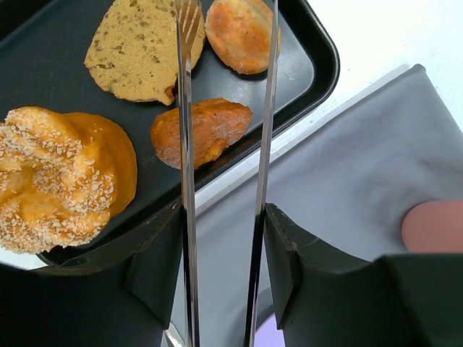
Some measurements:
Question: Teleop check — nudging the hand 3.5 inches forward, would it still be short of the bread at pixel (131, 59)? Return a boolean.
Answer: True

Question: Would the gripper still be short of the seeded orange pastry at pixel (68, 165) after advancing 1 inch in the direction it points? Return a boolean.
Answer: True

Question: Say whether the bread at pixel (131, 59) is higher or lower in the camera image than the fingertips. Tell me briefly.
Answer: The bread at pixel (131, 59) is higher in the camera image.

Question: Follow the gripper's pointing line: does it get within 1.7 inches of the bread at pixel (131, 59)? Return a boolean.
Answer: False

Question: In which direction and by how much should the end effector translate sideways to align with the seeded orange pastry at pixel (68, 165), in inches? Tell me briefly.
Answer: Best guess: 4.6 inches to the left.

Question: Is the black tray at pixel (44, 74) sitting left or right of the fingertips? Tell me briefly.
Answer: Left, as far as I can tell.

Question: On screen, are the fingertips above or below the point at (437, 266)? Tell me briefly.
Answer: The fingertips appear above the point at (437, 266) in the photo.

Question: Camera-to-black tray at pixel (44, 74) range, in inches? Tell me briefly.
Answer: Maybe 10.8 inches.

